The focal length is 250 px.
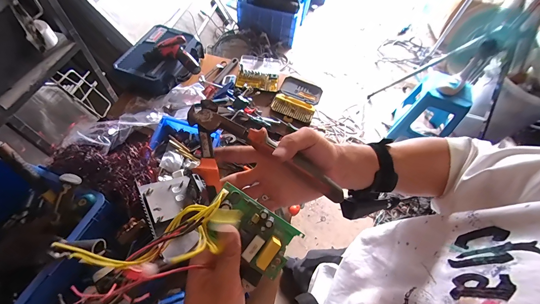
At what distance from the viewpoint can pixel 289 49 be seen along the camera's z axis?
269.4 cm

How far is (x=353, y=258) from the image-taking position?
0.44m

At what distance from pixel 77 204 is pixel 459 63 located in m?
2.76

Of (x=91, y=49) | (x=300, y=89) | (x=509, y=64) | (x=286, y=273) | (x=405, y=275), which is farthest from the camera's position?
(x=509, y=64)

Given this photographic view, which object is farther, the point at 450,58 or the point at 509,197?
the point at 450,58

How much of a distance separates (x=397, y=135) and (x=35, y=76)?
2.18 meters

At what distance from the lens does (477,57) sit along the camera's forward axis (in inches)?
67.03

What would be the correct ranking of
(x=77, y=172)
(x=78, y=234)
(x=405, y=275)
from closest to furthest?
(x=405, y=275), (x=78, y=234), (x=77, y=172)

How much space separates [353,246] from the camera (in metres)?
0.46

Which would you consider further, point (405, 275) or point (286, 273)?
point (286, 273)

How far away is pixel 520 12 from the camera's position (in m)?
1.70

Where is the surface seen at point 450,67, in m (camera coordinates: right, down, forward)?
(1.642, -0.768, 2.265)

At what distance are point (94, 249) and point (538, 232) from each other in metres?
0.69

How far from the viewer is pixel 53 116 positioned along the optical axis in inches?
44.95

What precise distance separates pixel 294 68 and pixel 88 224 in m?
2.24

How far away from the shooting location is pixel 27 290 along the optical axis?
20.82 inches

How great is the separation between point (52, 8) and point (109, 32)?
841 mm

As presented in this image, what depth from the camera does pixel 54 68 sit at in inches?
34.95

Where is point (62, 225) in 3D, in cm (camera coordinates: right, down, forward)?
(-51.6, 18.3, 61.8)

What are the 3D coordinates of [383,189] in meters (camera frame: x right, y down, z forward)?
(0.155, 0.050, 0.339)

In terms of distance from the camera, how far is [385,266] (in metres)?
0.37

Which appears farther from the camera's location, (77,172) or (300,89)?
(300,89)

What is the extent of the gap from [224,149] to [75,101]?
133.0cm
